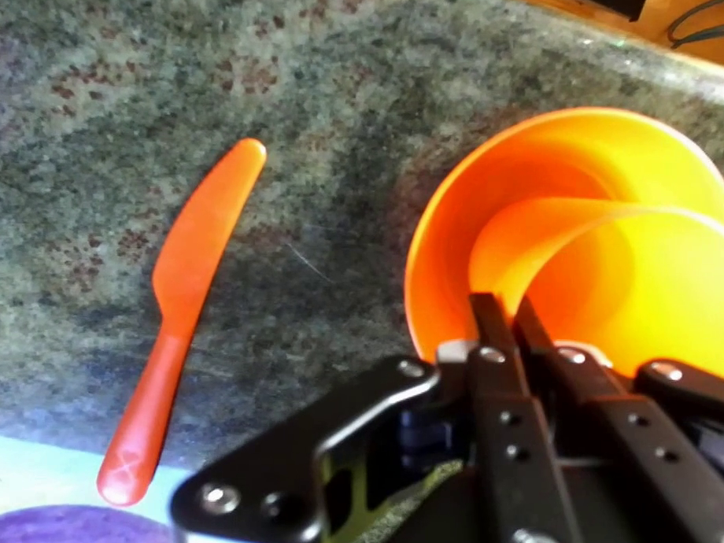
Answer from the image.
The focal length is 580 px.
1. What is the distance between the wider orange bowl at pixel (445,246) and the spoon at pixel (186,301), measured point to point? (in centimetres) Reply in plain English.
The straight-line distance between the wider orange bowl at pixel (445,246) and the spoon at pixel (186,301) is 10.8 cm.
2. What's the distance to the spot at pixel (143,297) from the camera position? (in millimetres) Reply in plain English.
The spot at pixel (143,297) lies at roughly 243 mm from the camera.
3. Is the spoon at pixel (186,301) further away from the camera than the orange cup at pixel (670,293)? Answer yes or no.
yes
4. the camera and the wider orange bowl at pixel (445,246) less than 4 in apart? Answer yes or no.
no
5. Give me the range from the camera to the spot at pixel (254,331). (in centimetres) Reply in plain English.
From where the picture was taken, the spot at pixel (254,331) is about 24.9 cm away.
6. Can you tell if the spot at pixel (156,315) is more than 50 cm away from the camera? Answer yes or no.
no
